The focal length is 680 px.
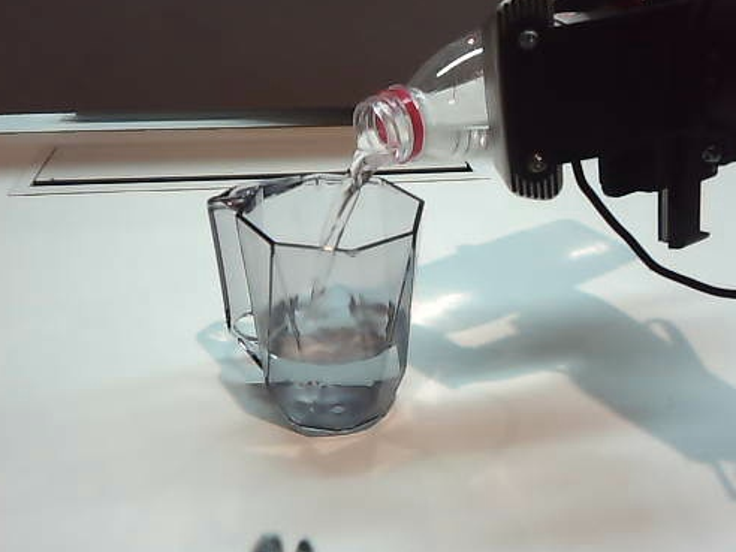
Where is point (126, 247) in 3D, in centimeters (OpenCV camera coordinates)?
(-17.8, -2.1, 49.8)

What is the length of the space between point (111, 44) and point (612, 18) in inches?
21.97

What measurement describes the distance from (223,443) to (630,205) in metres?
0.41

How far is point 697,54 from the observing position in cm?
26.6

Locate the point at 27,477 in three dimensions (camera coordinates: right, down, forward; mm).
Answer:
(-154, 91, 303)

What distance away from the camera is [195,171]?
62.8 centimetres

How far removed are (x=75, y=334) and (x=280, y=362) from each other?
15.8 centimetres

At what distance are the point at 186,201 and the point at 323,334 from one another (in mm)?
314

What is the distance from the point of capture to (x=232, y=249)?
33.3 centimetres

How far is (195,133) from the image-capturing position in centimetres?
72.2

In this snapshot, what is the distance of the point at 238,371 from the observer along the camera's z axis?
0.37m

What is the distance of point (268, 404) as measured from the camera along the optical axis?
0.35 meters

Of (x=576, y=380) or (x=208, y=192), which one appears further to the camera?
(x=208, y=192)

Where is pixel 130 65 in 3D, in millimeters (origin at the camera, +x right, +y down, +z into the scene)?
(-240, -213, 691)

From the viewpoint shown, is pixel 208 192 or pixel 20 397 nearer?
pixel 20 397

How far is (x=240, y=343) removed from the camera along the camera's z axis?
395 millimetres

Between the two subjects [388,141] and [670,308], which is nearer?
[388,141]

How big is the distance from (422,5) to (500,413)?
486 millimetres

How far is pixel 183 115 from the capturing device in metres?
0.72

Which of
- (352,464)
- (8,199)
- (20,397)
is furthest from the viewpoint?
(8,199)

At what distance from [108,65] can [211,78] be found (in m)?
0.10

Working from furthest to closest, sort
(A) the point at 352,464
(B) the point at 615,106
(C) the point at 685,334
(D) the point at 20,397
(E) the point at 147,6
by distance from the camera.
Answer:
(E) the point at 147,6 → (C) the point at 685,334 → (D) the point at 20,397 → (A) the point at 352,464 → (B) the point at 615,106

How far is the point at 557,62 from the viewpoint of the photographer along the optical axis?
0.878 ft
